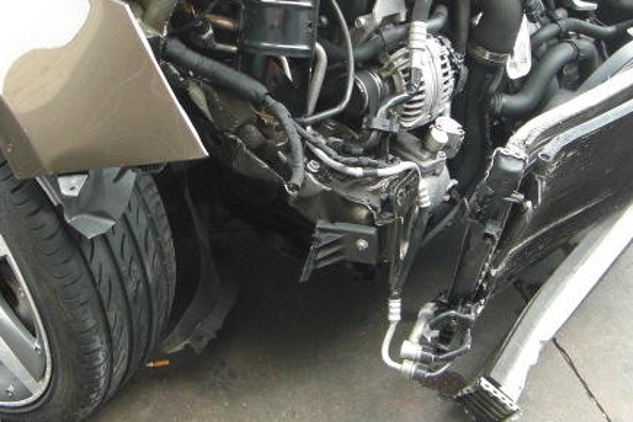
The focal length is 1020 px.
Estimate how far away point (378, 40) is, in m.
1.622
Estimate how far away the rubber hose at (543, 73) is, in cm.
168.0
